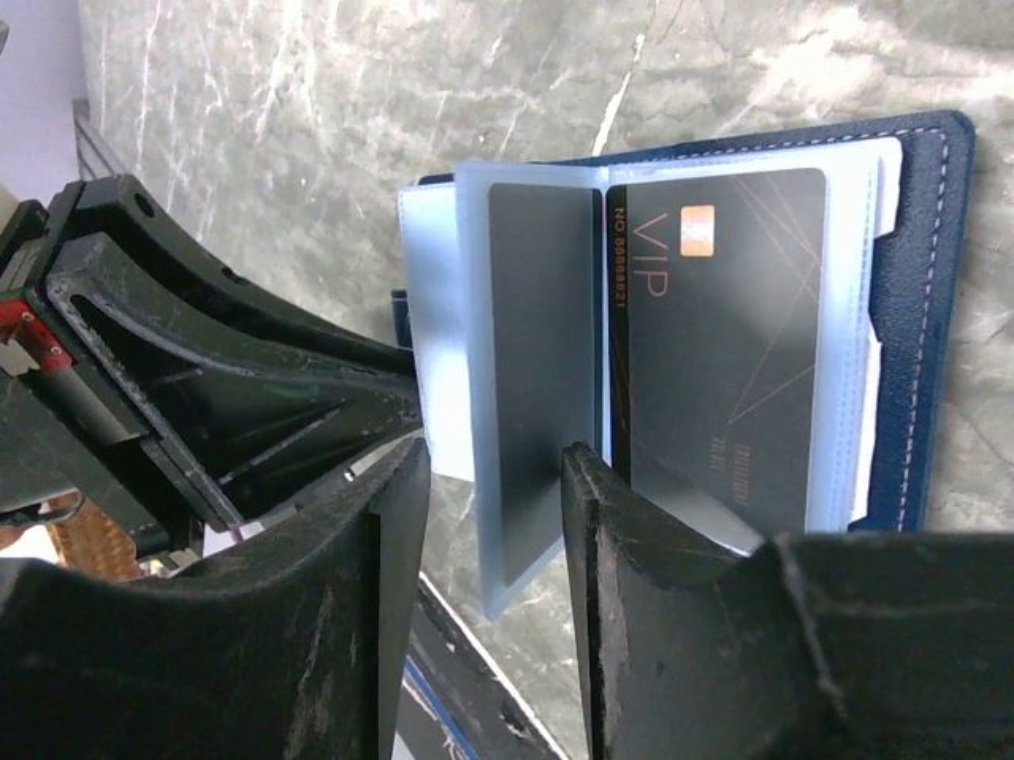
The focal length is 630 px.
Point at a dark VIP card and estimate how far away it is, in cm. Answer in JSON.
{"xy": [716, 257], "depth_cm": 13.6}
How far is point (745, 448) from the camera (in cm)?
14.1
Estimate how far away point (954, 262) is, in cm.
11.0
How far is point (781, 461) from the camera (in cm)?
13.6
